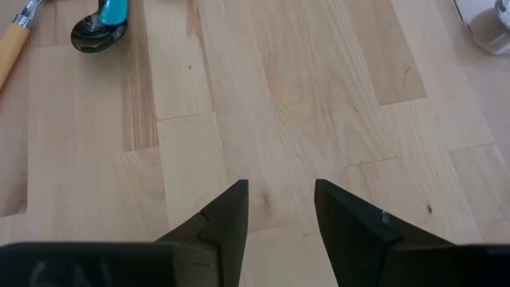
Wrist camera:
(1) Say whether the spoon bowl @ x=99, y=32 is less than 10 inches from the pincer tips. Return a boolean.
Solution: true
